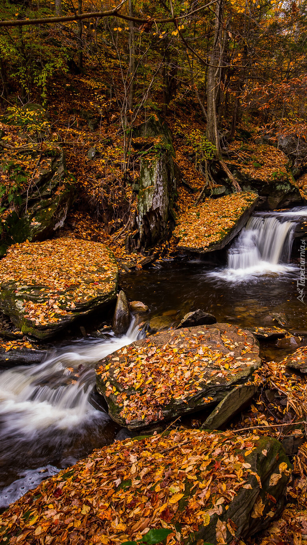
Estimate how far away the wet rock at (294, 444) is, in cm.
304.1
